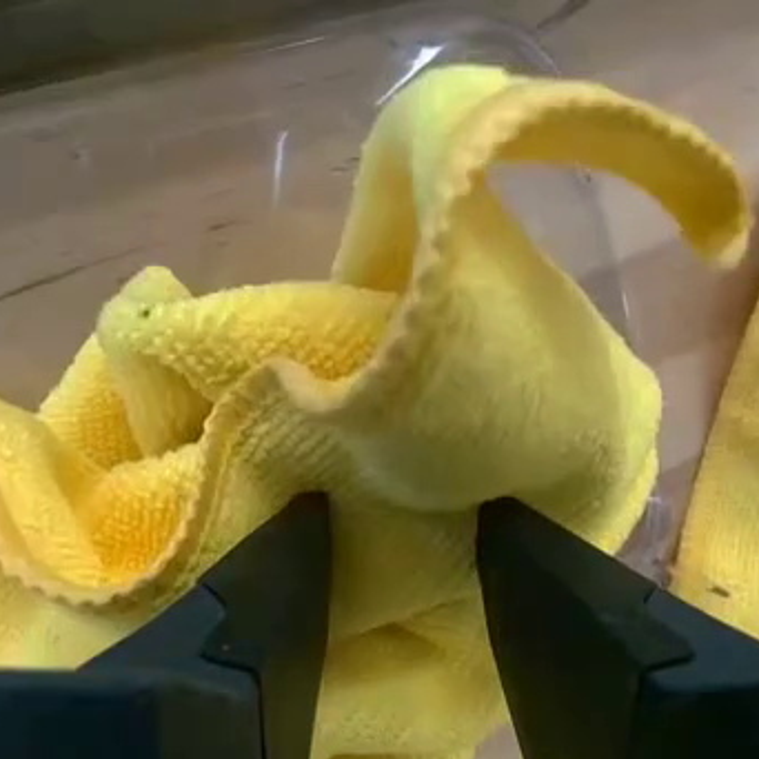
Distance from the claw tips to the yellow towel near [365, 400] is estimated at 3 cm.
